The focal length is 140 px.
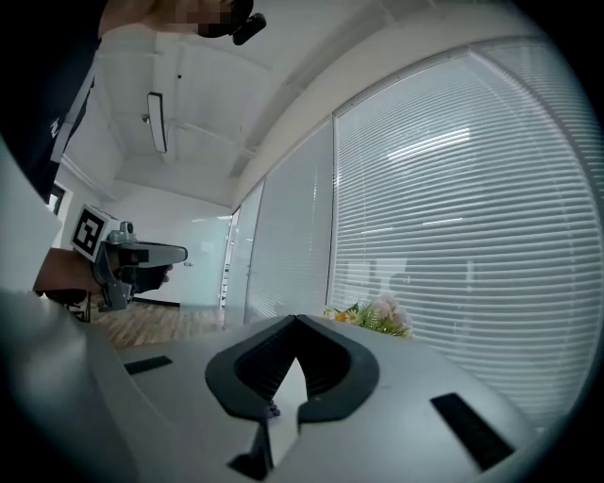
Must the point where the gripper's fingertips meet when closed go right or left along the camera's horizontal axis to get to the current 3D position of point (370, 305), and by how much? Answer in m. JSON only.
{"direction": "right", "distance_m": 0.168}

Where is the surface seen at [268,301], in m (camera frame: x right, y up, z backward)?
(-0.257, -0.452, -1.023)

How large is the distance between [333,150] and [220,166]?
2.805 meters

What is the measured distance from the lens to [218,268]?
8.239 feet

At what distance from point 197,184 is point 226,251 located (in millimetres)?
1521

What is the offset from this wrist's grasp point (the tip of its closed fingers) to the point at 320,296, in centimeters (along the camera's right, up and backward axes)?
(9.4, -21.1, -55.1)

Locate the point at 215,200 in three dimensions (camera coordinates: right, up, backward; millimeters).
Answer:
(-1786, 858, -2620)

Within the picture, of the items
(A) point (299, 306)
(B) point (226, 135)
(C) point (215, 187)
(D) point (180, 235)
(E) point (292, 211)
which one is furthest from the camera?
(C) point (215, 187)

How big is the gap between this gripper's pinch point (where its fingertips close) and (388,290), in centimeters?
45.8

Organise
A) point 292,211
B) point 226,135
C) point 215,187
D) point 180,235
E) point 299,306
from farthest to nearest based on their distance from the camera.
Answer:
1. point 215,187
2. point 180,235
3. point 226,135
4. point 292,211
5. point 299,306

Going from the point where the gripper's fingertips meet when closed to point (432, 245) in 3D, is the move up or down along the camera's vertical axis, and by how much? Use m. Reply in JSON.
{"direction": "up", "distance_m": 0.042}

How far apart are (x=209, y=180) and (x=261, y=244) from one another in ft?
7.937

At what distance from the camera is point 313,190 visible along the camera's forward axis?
840mm

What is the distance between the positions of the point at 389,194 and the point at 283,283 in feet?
2.533

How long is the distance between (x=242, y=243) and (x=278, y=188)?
934 mm

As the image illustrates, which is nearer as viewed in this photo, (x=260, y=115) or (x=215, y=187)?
(x=260, y=115)

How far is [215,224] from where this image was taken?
2.566m

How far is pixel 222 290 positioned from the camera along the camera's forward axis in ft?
8.113

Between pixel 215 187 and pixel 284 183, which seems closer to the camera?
pixel 284 183

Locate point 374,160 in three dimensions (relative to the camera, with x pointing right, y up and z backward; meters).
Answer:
(0.318, 0.359, -0.542)

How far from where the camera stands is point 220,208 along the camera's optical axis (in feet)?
8.704

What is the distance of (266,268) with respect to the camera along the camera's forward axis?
113.6 centimetres

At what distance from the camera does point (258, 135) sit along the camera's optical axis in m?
1.970

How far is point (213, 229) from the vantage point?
8.329 ft

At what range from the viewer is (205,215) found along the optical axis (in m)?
2.459

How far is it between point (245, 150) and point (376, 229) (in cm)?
263.9

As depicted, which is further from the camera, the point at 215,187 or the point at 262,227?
the point at 215,187
